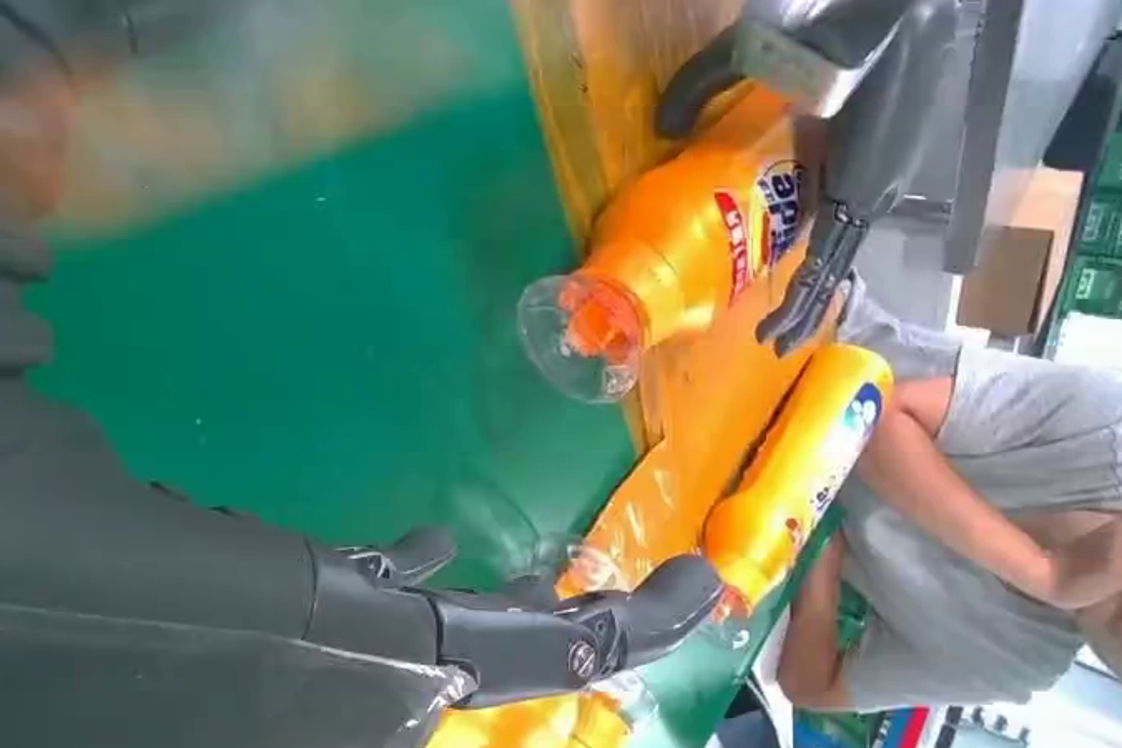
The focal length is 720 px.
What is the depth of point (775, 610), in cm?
79.8
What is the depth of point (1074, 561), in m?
0.682
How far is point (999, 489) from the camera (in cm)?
75.5
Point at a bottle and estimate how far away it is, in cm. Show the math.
Pixel: (698, 225)
Endpoints: (623, 189), (727, 306)
Apparent size = sqrt((727 - 623)**2 + (306 - 189)**2) = 157 px
True size ~ 7.7 cm
Depth = focal length * true size / apparent size = 720 * 7.7 / 157 = 35.3 cm
